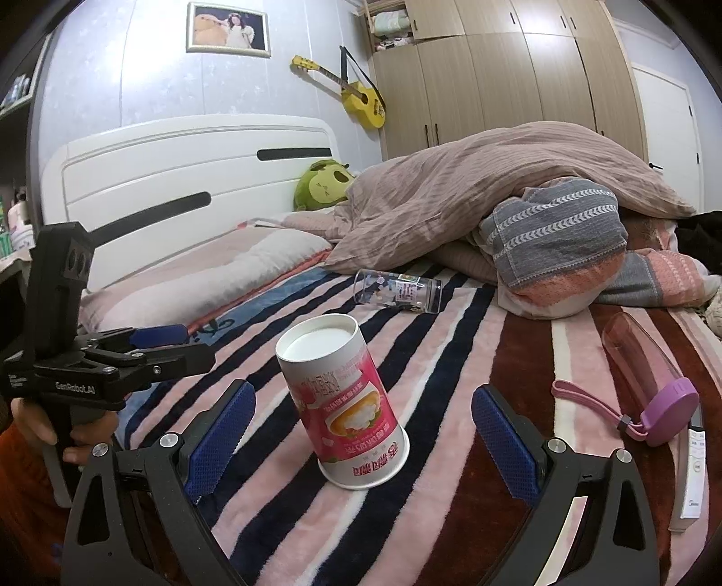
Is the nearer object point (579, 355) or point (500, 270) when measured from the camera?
point (579, 355)

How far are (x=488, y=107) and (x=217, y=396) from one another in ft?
7.158

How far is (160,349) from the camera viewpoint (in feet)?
0.419

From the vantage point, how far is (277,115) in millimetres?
1043

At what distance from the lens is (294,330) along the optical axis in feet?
0.600

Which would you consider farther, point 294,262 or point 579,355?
point 294,262

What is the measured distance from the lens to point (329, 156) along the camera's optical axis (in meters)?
1.363

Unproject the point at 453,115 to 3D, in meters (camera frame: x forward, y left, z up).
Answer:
(1.591, -0.681, 1.409)

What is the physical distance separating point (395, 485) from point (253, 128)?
1279mm

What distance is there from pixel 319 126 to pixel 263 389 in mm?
1470

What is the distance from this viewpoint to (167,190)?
27.50 inches

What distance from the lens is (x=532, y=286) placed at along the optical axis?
13.64 inches

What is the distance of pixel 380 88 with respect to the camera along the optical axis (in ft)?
5.680

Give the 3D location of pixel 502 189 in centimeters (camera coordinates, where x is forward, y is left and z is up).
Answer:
(42.2, -25.8, 21.4)

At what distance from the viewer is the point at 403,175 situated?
0.711m

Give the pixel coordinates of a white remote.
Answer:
(693, 478)

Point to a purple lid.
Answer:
(674, 413)

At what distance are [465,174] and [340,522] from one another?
1.933 feet

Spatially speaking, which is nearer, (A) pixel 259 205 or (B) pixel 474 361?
(B) pixel 474 361
